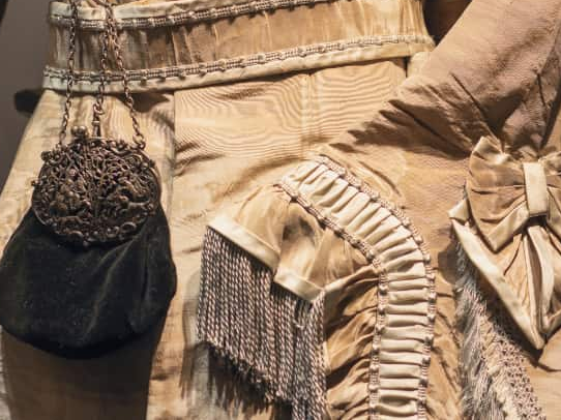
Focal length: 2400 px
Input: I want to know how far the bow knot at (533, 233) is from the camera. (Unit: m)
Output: Along the camera's viewing axis, the bow knot at (533, 233) is 1.55 m out.
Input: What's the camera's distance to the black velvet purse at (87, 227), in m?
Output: The camera is separated from the black velvet purse at (87, 227) by 1.60 m.
